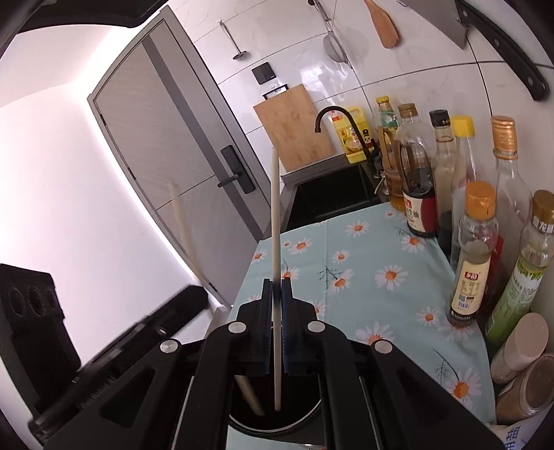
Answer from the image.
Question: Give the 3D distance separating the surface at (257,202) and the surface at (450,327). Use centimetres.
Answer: 110.9 cm

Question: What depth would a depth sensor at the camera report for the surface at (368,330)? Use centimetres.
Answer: 28.4 cm

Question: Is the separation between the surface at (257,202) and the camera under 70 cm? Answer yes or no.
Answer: No

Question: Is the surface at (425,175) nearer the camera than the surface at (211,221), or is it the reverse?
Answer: The surface at (425,175)

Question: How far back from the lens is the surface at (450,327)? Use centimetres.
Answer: 20.7 cm

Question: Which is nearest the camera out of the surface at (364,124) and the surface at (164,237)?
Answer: The surface at (364,124)

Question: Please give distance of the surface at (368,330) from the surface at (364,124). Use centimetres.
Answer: 82.5 cm

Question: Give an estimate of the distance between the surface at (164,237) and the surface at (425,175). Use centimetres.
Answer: 163.3 cm

